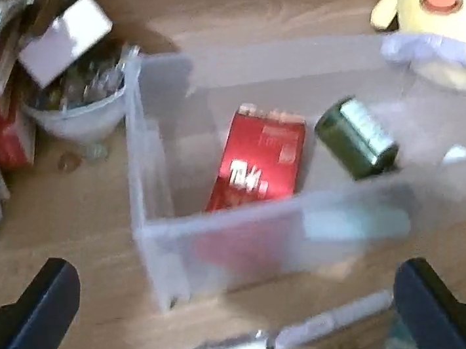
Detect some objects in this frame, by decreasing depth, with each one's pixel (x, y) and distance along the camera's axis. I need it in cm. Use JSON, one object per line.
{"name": "white bowl", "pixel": [92, 123], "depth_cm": 29.5}
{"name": "red box", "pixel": [261, 159], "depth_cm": 28.3}
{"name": "dark green can", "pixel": [347, 128], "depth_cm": 27.2}

